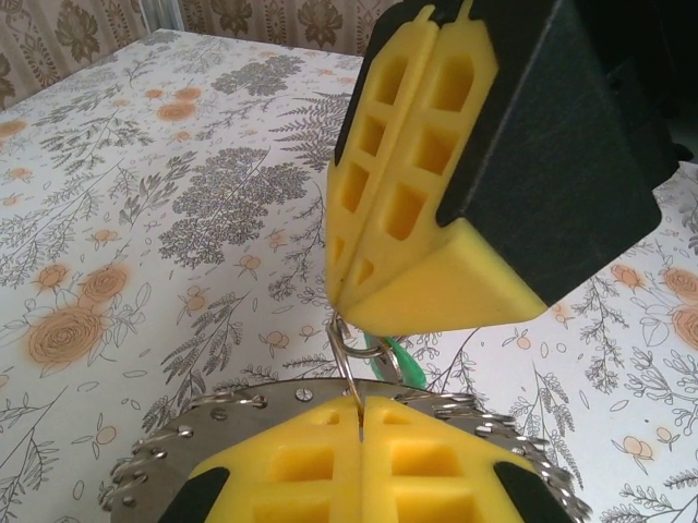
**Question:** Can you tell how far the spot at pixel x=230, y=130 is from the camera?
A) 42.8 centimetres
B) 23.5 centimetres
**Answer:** A

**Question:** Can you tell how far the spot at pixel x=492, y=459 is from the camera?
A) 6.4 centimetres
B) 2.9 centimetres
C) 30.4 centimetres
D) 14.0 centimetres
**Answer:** A

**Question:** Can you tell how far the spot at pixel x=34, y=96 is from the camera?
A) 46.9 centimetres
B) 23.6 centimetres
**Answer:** A

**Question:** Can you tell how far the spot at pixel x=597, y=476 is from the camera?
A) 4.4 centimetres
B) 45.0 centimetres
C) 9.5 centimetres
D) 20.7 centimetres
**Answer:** D

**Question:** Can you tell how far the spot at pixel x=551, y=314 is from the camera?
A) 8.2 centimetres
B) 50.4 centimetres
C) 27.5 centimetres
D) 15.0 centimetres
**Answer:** C

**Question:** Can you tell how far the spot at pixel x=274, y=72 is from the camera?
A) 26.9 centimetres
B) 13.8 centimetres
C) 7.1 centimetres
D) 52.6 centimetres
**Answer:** D

